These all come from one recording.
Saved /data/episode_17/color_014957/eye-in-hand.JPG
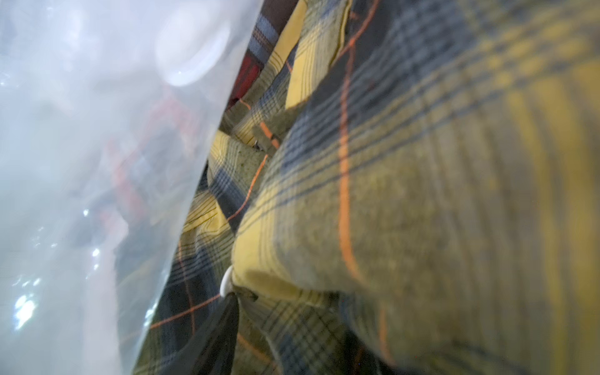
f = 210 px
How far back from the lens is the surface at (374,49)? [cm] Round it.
5 cm

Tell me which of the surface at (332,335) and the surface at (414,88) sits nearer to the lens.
the surface at (414,88)

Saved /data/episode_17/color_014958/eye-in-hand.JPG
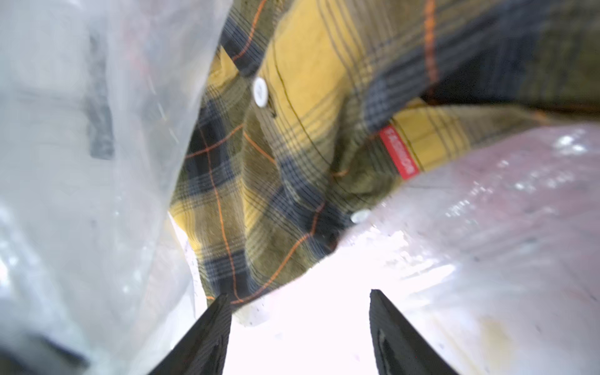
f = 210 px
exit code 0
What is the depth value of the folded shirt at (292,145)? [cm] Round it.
10 cm

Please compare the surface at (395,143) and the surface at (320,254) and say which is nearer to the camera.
the surface at (395,143)

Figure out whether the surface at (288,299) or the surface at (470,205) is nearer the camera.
the surface at (470,205)

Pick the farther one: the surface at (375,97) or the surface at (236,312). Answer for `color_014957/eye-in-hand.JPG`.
the surface at (236,312)

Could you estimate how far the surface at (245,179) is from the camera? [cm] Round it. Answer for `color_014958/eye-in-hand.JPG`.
14 cm

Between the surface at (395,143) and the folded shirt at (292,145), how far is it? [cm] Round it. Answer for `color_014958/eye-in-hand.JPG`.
5 cm

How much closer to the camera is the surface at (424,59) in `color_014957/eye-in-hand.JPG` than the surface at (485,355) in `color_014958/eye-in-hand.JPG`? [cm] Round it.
6 cm

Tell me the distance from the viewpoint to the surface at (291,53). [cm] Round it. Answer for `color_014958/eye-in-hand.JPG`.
9 cm

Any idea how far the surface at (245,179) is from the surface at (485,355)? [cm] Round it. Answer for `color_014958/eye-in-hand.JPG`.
16 cm

